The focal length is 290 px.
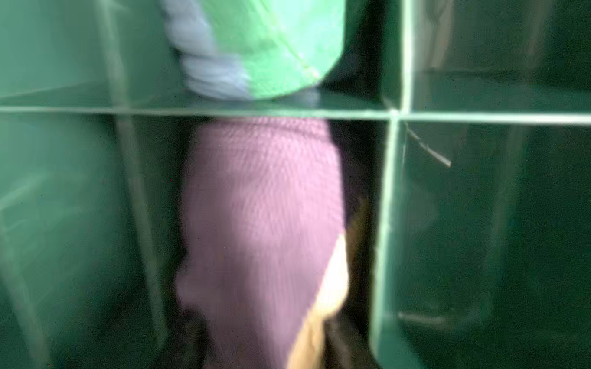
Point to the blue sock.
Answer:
(190, 31)

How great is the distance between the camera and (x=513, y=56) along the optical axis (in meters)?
0.108

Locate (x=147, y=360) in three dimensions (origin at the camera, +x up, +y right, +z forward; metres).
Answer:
(-0.066, -0.061, 0.122)

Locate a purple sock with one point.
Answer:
[261, 216]

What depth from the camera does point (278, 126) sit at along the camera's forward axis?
0.256 feet

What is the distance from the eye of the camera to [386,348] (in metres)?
0.151

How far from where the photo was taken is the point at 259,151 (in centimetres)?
7.8

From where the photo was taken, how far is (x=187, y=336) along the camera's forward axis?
8.1 centimetres

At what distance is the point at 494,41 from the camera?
0.352 ft

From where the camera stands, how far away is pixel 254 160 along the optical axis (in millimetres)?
78

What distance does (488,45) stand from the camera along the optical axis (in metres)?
0.108
